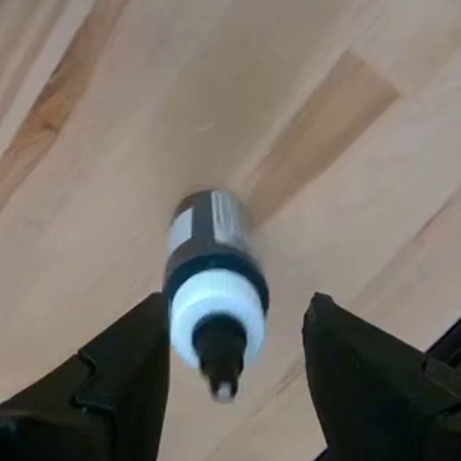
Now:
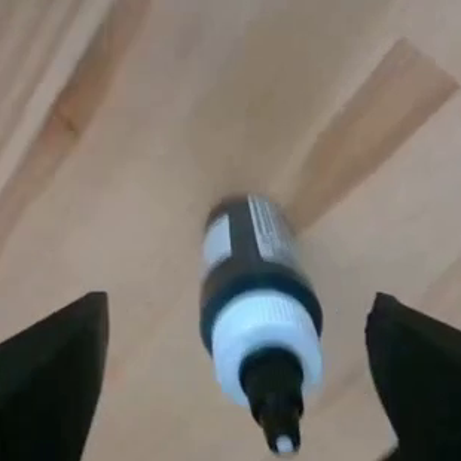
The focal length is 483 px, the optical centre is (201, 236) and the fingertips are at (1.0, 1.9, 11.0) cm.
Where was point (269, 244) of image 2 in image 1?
[225, 231]
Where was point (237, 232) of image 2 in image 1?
[197, 220]
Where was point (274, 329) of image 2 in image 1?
[224, 301]
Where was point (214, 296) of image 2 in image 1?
[175, 272]
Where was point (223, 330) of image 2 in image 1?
[180, 300]
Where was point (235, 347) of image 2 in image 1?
[189, 313]
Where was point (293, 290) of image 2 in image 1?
[244, 271]
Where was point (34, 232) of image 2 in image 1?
[16, 222]
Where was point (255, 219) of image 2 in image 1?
[215, 210]
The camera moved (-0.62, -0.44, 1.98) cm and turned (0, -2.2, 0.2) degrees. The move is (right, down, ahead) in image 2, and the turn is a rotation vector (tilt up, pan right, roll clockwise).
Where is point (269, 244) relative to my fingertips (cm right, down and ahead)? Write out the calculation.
In image 1: (225, 231)
Lens distortion: small
With the camera's turn undone = (225, 231) rotated by (0, 2.2, -0.2) degrees = (244, 231)
Parallax in x = 244 - 269 = -25 px
Pixels from centre = 244 - 201 = 43 px
Depth = (focal length × move right - pixels from centre × move ahead) / parallax = (483 × (-0.62) - 43 × 1.98) / (-25) = (-299.46 - 85.14) / (-25) = -384.6 / (-25) = 15.4 cm
Right of the camera = (x - centre x) × depth / focal length = (269 - 201) × 15.4 / 483 = 2.2 cm
Down from the camera = (y - centre y) × depth / focal length = (244 - 236) × 15.4 / 483 = 0.3 cm
From the fingertips = (right, down, depth) - fingertips = (2.2, 0.3, 15.4) - (1.0, 1.9, 11.0) = (1.2, -1.6, 4.4) cm
Would closing now pinch that exact spot? no
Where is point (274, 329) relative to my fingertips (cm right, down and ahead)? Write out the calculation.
In image 1: (224, 301)
Lens distortion: small
With the camera's turn undone = (224, 301) rotated by (0, 2.2, -0.2) degrees = (243, 301)
Parallax in x = 243 - 274 = -31 px
Pixels from centre = 243 - 201 = 42 px
Depth = (focal length × move right - pixels from centre × move ahead) / parallax = (483 × (-0.62) - 42 × 1.98) / (-31) = (-299.46 - 83.16) / (-31) = -382.62 / (-31) = 12.3 cm
Right of the camera = (x - centre x) × depth / focal length = (274 - 201) × 12.3 / 483 = 1.9 cm
Down from the camera = (y - centre y) × depth / focal length = (329 - 236) × 12.3 / 483 = 2.4 cm
From the fingertips = (right, down, depth) - fingertips = (1.9, 2.4, 12.3) - (1.0, 1.9, 11.0) = (0.9, 0.5, 1.3) cm
Would closing now pinch that exact spot? maybe
